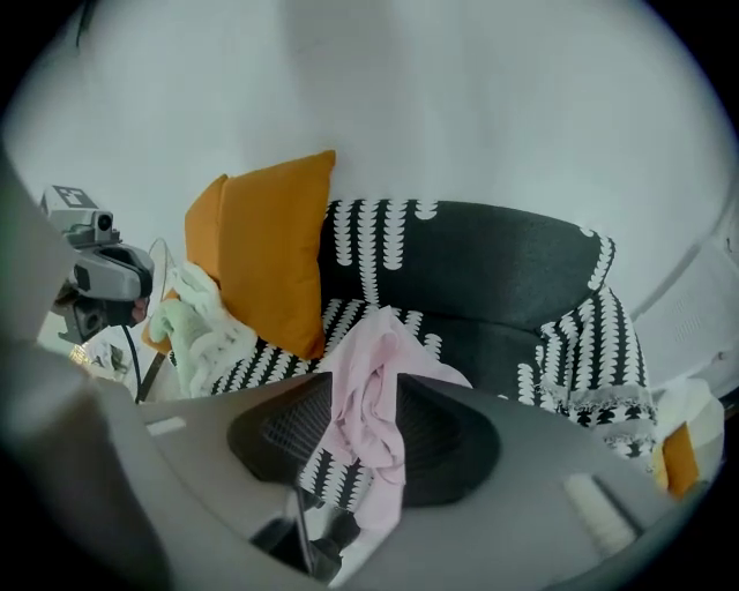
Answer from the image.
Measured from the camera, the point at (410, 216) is 44.2cm away.
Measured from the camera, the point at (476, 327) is 53.8cm away.
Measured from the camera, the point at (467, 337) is 52.8cm away.
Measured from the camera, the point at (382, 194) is 44.0cm away.
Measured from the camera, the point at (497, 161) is 27.9cm away.
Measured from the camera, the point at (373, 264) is 55.7cm away.
